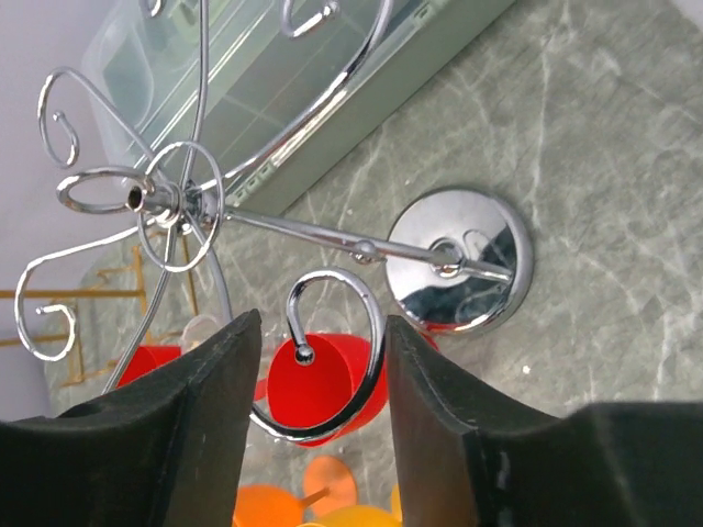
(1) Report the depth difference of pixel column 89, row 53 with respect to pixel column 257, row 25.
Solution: Estimated 5.3 inches.
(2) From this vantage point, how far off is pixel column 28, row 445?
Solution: That's 1.7 inches.
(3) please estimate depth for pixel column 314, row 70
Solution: Pixel column 314, row 70 sits about 16.1 inches away.
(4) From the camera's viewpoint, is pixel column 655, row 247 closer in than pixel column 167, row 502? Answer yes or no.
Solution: no
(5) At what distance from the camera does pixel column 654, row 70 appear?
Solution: Pixel column 654, row 70 sits about 15.3 inches away.
